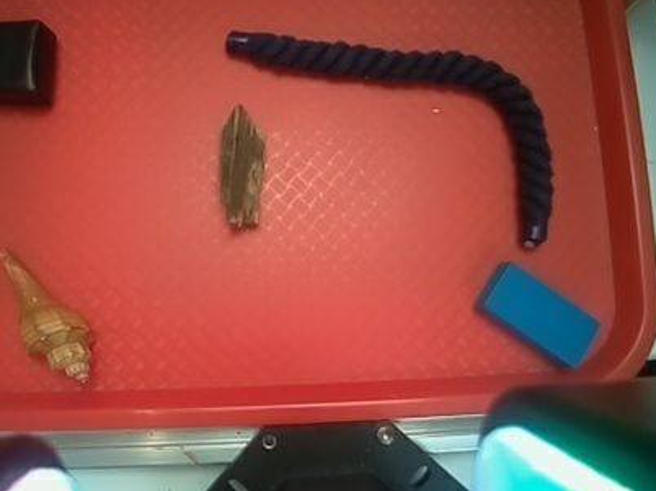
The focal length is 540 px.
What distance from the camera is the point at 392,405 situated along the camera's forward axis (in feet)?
0.89

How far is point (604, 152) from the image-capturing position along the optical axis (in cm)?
31.1

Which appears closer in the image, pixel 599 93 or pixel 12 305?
pixel 12 305

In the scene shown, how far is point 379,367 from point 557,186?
0.14m

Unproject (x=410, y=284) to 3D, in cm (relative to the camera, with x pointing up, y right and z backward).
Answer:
(-2.1, 4.4, -29.1)

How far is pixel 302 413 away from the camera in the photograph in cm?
26.8

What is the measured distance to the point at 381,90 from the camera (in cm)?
30.3

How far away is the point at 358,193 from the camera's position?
0.29 m

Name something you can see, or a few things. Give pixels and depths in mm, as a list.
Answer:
- wood chip (243, 168): 282 mm

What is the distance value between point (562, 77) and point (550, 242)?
0.314 ft

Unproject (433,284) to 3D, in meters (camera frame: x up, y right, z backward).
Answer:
(-0.021, 0.056, -0.292)

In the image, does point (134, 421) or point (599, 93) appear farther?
point (599, 93)

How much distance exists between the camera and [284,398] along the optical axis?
27.0 centimetres

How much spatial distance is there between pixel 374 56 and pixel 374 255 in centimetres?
10.7

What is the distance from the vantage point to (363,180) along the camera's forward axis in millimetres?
295

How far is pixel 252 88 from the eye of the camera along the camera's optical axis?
0.971 ft

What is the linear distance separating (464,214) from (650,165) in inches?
4.61
